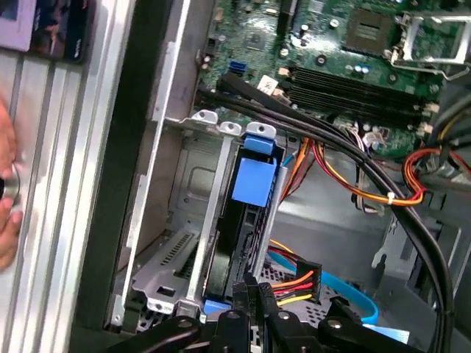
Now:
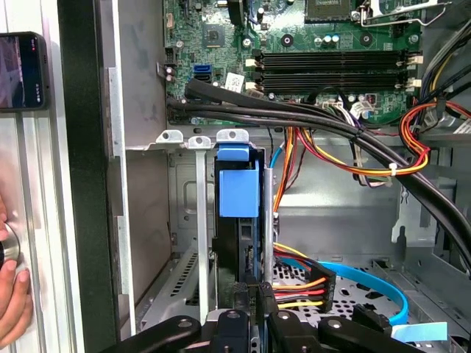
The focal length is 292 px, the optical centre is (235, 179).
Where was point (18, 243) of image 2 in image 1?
[18, 185]
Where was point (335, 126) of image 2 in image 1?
[348, 148]
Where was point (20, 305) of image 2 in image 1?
[6, 244]
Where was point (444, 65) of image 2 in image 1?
[456, 119]
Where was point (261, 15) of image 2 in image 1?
[303, 31]
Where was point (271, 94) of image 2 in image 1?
[294, 105]
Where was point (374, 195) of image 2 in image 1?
[364, 222]
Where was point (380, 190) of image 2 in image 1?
[371, 219]
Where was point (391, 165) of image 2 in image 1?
[389, 194]
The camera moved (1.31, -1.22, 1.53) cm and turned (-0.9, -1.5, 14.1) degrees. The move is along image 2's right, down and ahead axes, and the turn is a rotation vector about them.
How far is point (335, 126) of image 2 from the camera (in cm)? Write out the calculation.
Same point in image 1: (348, 148)
Lens distortion: small
Without the rotation = (348, 148) rotated by (0.9, 1.5, -14.1) degrees = (345, 115)
Shift in y = 115 − 126 = -11 px
Pixels from centre = 115 − 179 = -64 px
Depth = (focal length × move down − pixels from centre × move ahead) ÷ shift = (292 × (-1.22) − (-64) × 1.53) ÷ (-11) = (-356.24 − (-97.92)) ÷ (-11) = -258.32 ÷ (-11) = 23.5 cm
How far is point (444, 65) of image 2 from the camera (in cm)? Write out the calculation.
Same point in image 1: (456, 119)
Lens distortion: small
Without the rotation = (456, 119) rotated by (0.9, 1.5, -14.1) degrees = (447, 59)
Shift in y = 59 − 65 = -6 px, too small to triangulate
Depth ≈ 26.9 cm
